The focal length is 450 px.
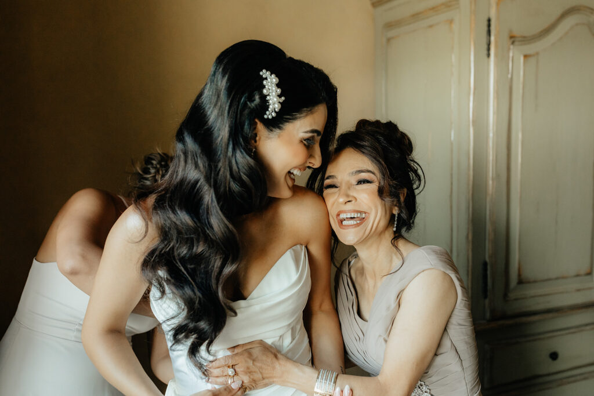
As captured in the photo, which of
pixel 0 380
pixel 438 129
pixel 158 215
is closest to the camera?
pixel 158 215

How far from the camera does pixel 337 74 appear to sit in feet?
7.78

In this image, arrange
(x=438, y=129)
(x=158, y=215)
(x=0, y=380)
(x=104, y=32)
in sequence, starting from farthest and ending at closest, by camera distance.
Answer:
1. (x=438, y=129)
2. (x=104, y=32)
3. (x=0, y=380)
4. (x=158, y=215)

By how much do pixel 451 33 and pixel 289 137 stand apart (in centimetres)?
122

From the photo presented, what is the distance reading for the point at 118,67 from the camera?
1757 mm

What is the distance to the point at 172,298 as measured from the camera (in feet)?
3.56

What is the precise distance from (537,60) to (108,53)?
5.76 feet

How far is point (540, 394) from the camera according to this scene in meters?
2.14

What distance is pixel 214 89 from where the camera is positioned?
101 centimetres

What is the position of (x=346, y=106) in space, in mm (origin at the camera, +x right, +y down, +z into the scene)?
(266, -491, 2412)

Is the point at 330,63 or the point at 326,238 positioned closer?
the point at 326,238

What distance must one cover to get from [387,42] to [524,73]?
718 millimetres

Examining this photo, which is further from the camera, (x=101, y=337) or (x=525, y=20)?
(x=525, y=20)

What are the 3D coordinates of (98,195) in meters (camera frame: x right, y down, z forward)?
(-0.61, -0.01, 1.38)

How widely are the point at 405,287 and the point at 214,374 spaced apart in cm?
55

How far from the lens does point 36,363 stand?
134 cm

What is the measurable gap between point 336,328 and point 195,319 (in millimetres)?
523

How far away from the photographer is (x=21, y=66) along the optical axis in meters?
1.56

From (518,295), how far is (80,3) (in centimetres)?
216

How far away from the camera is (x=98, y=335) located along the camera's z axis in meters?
1.07

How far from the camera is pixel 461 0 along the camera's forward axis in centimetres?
185

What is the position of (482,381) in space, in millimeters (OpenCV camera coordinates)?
(841, 832, 2037)

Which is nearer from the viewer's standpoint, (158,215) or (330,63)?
(158,215)
